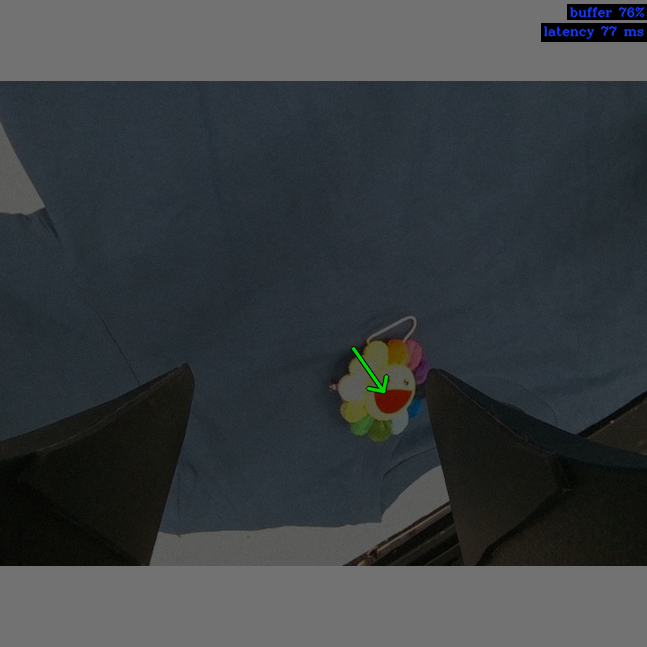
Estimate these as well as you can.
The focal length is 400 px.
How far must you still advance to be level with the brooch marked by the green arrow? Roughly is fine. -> 5 cm
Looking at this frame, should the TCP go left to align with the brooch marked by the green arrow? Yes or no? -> No
